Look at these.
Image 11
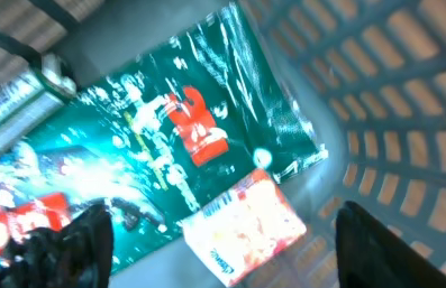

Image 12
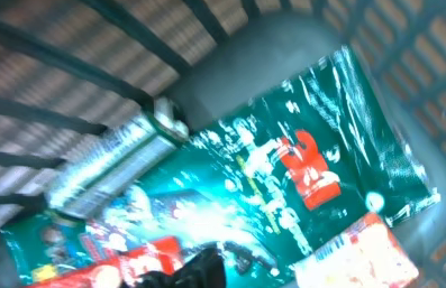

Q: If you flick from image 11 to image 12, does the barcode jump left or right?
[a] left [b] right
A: [b]
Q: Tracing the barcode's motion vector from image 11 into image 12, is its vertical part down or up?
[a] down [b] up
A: [a]
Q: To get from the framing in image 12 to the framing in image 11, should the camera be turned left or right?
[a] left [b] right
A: [b]
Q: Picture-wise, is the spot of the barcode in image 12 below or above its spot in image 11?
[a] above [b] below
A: [b]
